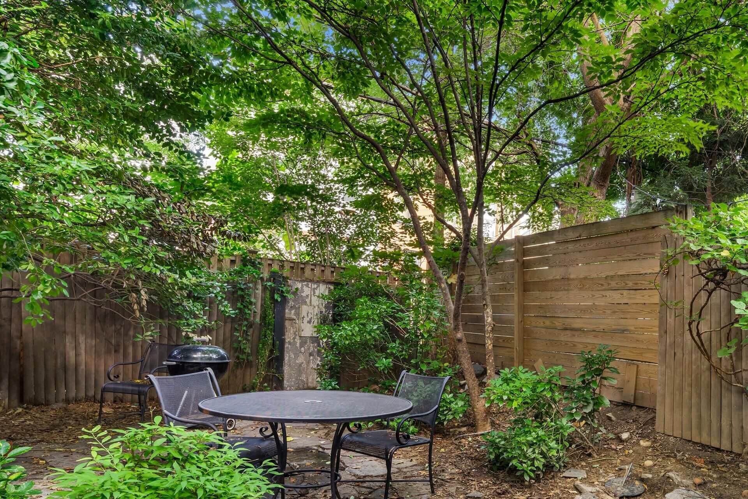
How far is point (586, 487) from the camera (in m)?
3.186
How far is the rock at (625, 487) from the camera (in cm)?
311.7
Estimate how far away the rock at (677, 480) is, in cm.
306.2
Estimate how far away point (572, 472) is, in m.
3.395
